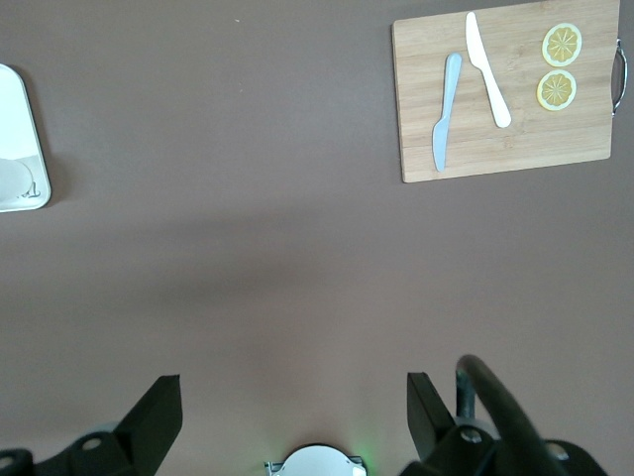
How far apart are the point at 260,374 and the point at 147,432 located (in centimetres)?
61.0

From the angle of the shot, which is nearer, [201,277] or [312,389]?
[201,277]

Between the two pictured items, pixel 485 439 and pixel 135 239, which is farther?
pixel 135 239

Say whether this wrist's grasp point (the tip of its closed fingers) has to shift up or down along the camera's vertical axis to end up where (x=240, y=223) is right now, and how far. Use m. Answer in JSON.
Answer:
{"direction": "up", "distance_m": 0.086}

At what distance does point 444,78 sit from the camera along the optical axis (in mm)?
577

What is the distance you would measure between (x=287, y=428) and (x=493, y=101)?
2.211 ft

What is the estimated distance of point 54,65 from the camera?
0.58 m

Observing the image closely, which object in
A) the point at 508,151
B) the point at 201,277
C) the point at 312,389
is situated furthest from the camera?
the point at 312,389

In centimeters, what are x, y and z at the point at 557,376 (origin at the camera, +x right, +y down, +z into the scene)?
(44.3, 25.4, 70.7)

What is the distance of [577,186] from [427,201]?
0.25 metres

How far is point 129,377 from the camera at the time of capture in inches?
27.46

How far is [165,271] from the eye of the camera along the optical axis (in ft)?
2.14

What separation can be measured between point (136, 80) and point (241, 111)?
166 millimetres

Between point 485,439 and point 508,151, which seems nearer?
point 485,439

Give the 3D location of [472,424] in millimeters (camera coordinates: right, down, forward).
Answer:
(43, 52, 108)

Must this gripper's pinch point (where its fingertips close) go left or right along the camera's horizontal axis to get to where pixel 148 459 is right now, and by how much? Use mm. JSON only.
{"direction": "left", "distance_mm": 44}

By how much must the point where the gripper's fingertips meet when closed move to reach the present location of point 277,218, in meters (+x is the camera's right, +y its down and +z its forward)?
(-0.057, -0.094, 0.471)

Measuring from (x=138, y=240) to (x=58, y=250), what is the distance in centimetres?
13.8

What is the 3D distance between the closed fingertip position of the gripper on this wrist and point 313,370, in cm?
56.4

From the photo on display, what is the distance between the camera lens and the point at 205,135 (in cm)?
60.4

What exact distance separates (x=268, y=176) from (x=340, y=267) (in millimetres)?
193

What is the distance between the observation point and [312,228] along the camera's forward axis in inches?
25.16

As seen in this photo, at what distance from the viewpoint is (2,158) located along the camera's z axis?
0.60 meters

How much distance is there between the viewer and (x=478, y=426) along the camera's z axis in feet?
0.35

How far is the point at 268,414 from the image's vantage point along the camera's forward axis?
71.8 cm

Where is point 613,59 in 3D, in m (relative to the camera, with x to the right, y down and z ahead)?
(0.445, -0.273, 0.575)

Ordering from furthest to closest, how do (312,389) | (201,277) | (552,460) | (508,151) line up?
(312,389) > (201,277) > (508,151) > (552,460)
